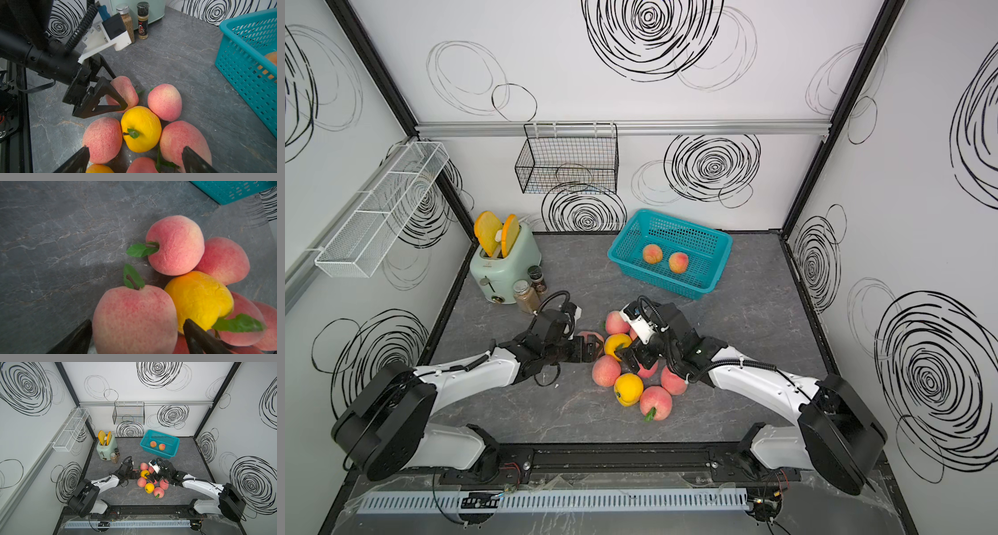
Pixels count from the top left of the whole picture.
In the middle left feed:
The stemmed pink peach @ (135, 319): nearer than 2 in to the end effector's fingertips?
Yes.
